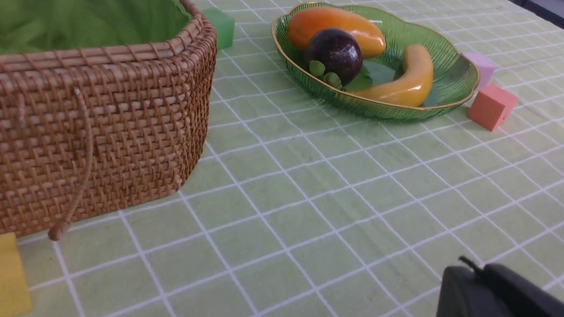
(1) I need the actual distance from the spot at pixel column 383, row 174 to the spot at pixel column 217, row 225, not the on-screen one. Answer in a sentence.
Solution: It's about 182 millimetres.
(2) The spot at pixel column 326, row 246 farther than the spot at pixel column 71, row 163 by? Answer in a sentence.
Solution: It's 67 millimetres deeper.
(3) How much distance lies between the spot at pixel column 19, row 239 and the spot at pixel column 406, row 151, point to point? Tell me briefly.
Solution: Somewhere around 366 millimetres.
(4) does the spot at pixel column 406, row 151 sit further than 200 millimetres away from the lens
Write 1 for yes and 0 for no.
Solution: 1
